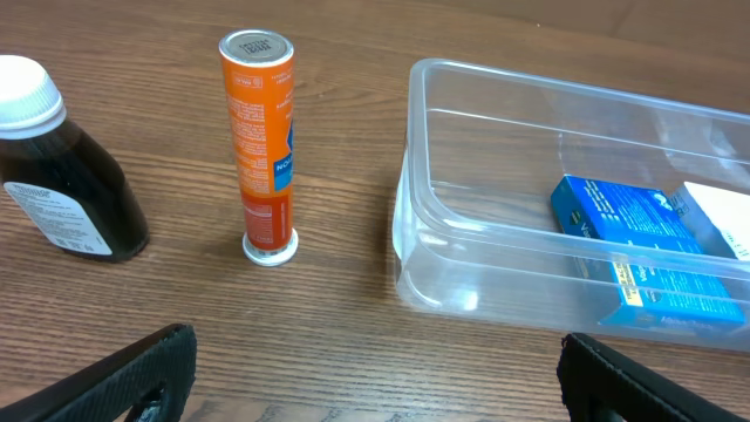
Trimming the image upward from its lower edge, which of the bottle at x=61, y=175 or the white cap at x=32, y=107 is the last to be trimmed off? the white cap
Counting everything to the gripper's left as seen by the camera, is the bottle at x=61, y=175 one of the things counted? yes
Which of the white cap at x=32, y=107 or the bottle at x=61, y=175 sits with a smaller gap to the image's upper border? the white cap
